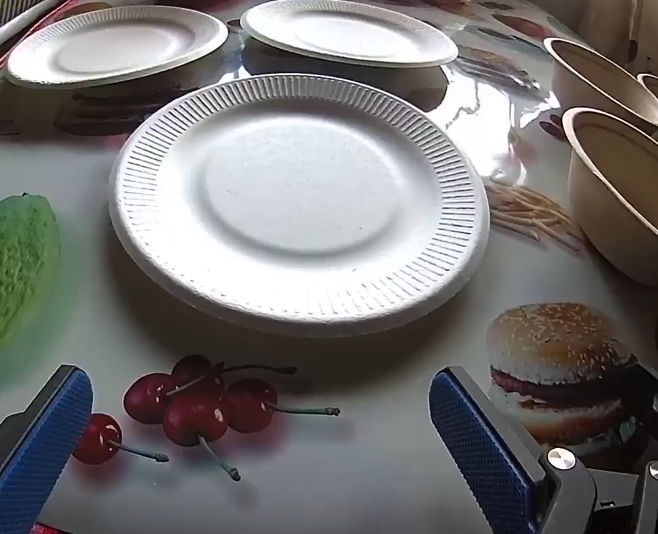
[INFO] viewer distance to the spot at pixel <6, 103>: 21.1 centimeters.
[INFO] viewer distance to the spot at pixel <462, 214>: 18.1 centimeters.
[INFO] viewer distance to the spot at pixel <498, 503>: 7.3 centimeters.
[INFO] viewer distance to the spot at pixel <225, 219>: 17.1 centimeters.
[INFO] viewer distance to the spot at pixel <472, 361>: 14.7 centimeters.
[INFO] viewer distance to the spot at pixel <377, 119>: 22.5 centimeters.
